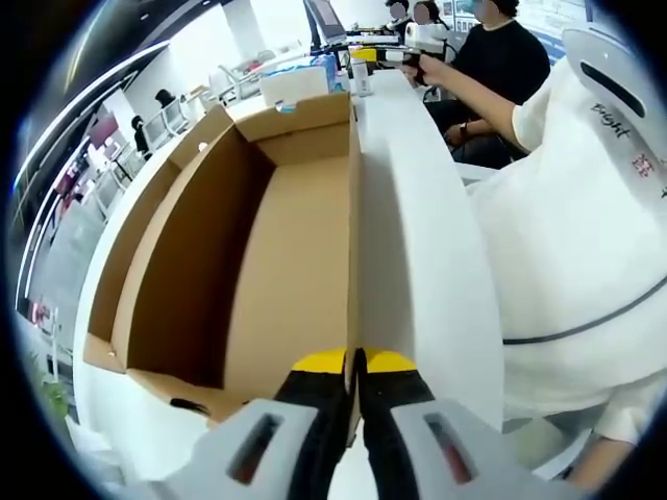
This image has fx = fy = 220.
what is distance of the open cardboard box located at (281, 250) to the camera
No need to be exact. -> around 21 centimeters
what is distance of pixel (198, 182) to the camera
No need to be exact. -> around 17 centimeters
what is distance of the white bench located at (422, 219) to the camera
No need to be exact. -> around 21 centimeters
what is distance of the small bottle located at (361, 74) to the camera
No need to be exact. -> around 34 centimeters
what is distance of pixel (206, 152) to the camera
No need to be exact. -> around 18 centimeters
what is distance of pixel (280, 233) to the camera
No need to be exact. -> around 22 centimeters
